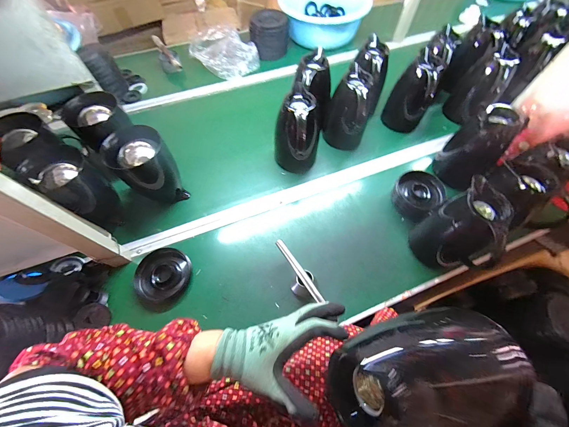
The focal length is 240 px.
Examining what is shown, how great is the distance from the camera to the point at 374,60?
0.681 meters

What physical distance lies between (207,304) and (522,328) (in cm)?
78.3

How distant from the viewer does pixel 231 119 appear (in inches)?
33.10

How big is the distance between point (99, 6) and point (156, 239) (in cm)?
141.1

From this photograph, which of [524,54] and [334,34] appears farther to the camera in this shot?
[334,34]

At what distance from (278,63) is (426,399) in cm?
112.5

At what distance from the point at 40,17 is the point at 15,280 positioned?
64.3cm

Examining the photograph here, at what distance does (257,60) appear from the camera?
955mm

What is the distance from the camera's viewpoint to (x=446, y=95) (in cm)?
83.9

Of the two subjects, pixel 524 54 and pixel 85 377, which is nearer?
pixel 85 377

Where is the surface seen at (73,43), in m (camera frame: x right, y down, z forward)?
(-0.720, -0.582, 0.825)

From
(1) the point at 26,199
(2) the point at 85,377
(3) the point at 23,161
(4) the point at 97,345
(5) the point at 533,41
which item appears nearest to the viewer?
(2) the point at 85,377

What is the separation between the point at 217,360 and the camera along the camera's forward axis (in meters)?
0.295

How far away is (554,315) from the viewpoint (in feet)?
1.913

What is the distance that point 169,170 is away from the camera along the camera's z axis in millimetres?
614

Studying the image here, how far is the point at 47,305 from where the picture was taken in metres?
0.490

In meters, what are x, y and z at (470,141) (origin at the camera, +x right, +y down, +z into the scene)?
(0.480, -0.186, 0.625)

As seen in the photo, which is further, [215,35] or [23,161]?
[215,35]

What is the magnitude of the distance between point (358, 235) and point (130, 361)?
20.78 inches

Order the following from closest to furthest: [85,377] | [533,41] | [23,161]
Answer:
[85,377], [23,161], [533,41]

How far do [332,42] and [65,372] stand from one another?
1251 millimetres

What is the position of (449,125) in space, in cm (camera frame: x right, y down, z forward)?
(56.5, -30.3, 82.8)

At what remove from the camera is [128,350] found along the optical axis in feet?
0.963
